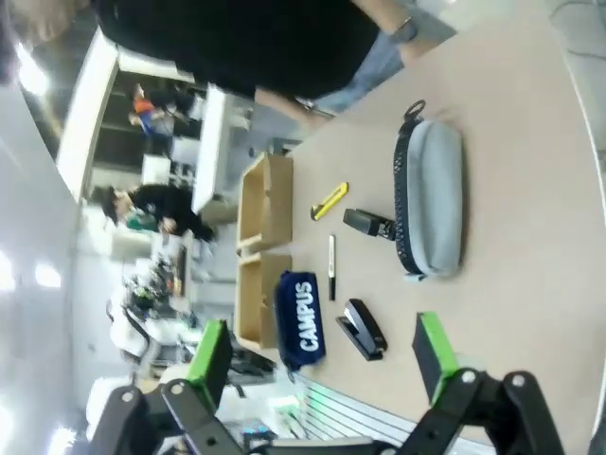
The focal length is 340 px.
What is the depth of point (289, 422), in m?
0.982
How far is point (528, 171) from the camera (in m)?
0.347
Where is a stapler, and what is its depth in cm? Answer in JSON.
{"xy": [358, 324], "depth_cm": 57.0}
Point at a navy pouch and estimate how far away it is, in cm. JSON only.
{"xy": [301, 346], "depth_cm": 69.9}
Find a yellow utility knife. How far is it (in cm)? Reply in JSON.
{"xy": [318, 210], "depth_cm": 76.6}
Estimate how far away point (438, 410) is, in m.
0.083
